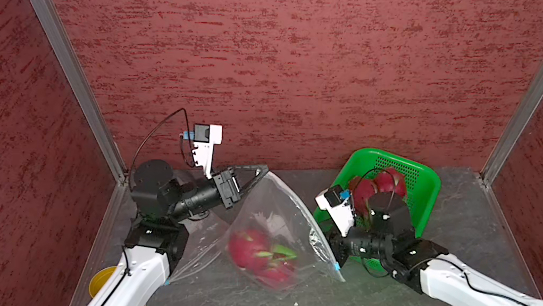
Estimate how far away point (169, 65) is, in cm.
97.9
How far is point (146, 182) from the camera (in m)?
0.570
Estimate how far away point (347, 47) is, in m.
0.938
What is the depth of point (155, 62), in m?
0.972
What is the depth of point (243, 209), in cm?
76.9
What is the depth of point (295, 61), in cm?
96.0
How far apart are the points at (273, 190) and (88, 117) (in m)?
0.677
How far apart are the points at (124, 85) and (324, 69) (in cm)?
53.1
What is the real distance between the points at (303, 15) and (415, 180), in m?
0.566
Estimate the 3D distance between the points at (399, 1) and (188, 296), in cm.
84.7
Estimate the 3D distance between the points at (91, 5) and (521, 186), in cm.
120.4
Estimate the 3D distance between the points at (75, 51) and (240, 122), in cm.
44.5
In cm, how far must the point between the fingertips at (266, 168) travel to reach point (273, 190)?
4.6
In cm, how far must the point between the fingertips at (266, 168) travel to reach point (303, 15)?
41.5
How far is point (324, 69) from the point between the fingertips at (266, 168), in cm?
42.0
